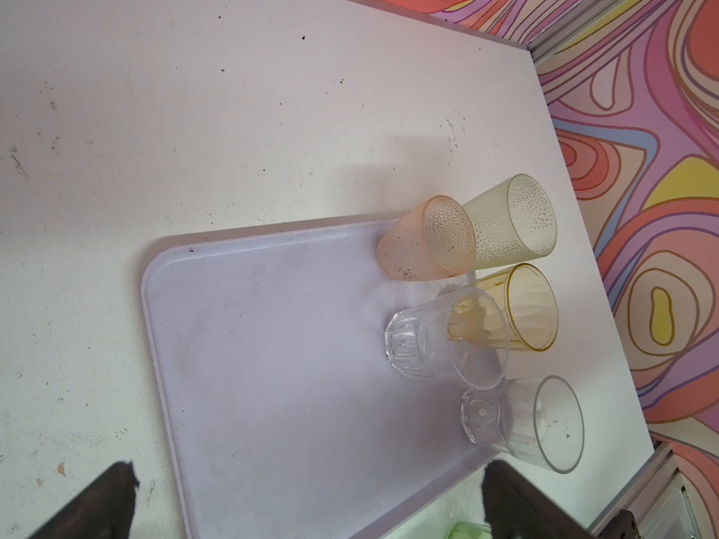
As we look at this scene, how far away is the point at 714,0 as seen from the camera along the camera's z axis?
61.3 centimetres

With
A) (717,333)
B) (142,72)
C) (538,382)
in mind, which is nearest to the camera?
(142,72)

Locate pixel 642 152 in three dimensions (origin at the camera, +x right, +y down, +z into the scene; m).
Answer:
(0.473, -0.185, 0.694)

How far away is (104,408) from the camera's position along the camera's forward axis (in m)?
0.22

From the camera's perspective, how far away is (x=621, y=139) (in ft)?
2.34

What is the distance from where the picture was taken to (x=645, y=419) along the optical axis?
2.416ft

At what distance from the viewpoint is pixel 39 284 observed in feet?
0.71

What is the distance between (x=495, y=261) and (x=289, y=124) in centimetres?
24.9

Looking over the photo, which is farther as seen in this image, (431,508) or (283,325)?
(431,508)

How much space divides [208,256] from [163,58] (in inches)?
6.90

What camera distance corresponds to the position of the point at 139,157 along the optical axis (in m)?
0.27

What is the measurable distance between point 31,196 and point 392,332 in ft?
1.07

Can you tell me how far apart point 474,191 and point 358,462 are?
14.71 inches

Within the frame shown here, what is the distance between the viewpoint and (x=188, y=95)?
31.0 cm

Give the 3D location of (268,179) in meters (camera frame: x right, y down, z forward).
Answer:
(-0.091, -0.082, 0.342)

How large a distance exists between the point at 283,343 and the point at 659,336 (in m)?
0.71

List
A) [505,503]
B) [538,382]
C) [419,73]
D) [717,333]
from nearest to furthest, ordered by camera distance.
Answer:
[505,503]
[538,382]
[419,73]
[717,333]

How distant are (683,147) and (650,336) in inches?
11.75

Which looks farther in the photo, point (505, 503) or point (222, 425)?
point (222, 425)

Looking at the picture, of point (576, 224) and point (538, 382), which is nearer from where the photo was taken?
point (538, 382)

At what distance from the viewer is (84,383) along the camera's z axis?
0.720ft

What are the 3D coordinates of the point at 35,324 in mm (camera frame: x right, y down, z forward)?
(-218, 34, 210)

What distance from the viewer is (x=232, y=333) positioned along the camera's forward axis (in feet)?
0.94
